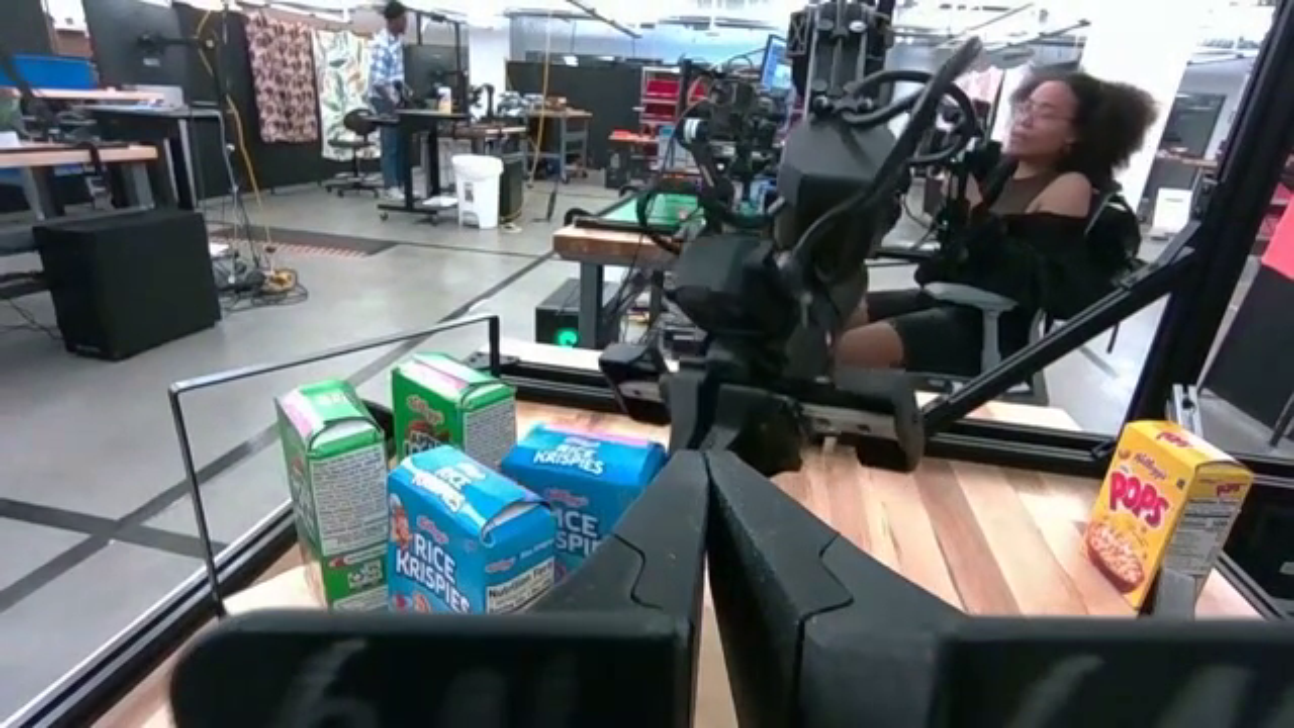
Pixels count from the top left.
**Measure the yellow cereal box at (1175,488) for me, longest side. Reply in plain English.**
The overall length of the yellow cereal box at (1175,488) works out to 12.7 cm.

